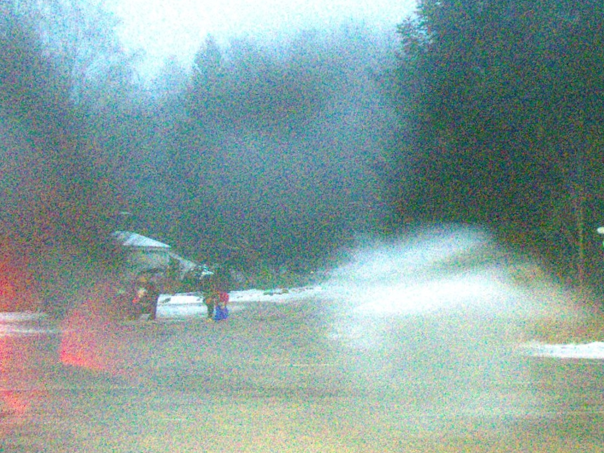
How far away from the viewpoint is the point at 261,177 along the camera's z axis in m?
71.8

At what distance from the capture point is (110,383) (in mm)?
14637

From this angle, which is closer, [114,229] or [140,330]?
[140,330]

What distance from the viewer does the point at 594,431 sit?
10.5m

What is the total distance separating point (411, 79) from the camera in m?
42.6

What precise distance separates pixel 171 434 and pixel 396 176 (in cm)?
3342

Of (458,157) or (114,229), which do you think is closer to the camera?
(458,157)

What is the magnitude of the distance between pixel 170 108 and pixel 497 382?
32.2m

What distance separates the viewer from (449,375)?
16.5 meters

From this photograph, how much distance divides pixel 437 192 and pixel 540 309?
1283cm

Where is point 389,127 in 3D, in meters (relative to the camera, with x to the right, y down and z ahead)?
(3.64, -3.90, 43.76)

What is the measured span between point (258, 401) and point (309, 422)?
203 centimetres

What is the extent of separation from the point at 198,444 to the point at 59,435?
1.58 meters

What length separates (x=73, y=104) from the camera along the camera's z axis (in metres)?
44.8

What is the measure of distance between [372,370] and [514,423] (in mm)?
6550

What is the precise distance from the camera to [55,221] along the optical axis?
45.7 meters

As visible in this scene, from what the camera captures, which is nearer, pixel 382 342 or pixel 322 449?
pixel 322 449

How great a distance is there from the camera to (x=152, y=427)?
35.0ft

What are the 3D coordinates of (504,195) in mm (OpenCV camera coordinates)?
(7819, -1118, 40483)

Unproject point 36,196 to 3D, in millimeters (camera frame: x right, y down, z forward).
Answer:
(-11675, -1235, 46829)

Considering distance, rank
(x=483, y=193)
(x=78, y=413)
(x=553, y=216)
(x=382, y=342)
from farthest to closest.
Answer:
(x=483, y=193)
(x=553, y=216)
(x=382, y=342)
(x=78, y=413)

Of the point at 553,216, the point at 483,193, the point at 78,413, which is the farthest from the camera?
the point at 483,193

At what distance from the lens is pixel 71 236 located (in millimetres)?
46070
